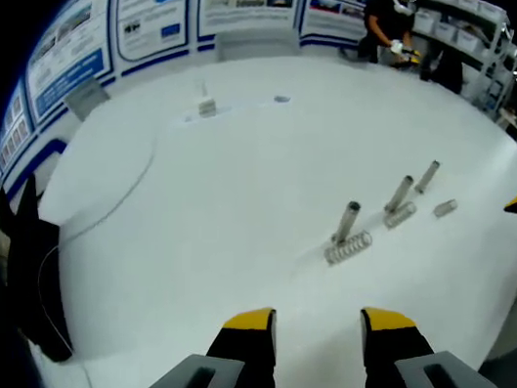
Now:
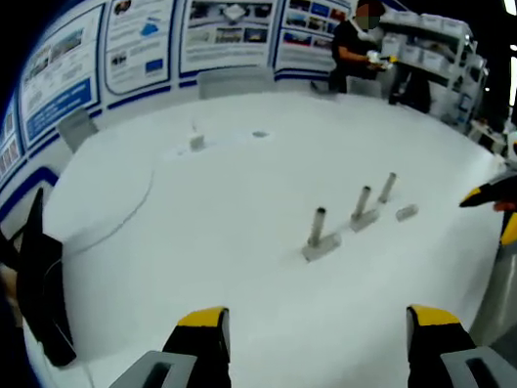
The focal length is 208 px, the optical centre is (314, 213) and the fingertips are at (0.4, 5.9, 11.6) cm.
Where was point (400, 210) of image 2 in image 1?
[439, 205]
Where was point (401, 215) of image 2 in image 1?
[439, 211]
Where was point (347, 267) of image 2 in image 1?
[376, 274]
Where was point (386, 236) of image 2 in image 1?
[421, 235]
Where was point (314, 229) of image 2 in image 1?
[341, 226]
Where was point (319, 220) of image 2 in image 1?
[350, 218]
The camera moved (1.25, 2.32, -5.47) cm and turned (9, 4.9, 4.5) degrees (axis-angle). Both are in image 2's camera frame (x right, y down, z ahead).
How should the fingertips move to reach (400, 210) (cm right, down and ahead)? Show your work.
Same point in image 1: (439, 205)
Lens distortion: too large to triangulate
Depth by eye ≈ 33.1 cm
Right of the camera ≈ 14.5 cm
Down from the camera ≈ -0.4 cm
From the fingertips = (right, down, depth) - fingertips = (14.5, -0.4, 33.1) - (0.4, 5.9, 11.6) = (14.1, -6.3, 21.5) cm
Would the fingertips close on that exact spot? no
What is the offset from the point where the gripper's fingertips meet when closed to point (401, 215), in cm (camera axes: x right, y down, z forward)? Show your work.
Same point in image 1: (439, 211)
Lens distortion: too large to triangulate
Depth by eye ≈ 32.9 cm
Right of the camera ≈ 14.6 cm
Down from the camera ≈ 0.4 cm
From the fingertips = (right, down, depth) - fingertips = (14.6, 0.4, 32.9) - (0.4, 5.9, 11.6) = (14.2, -5.5, 21.3) cm
Would the fingertips close on that exact spot? no
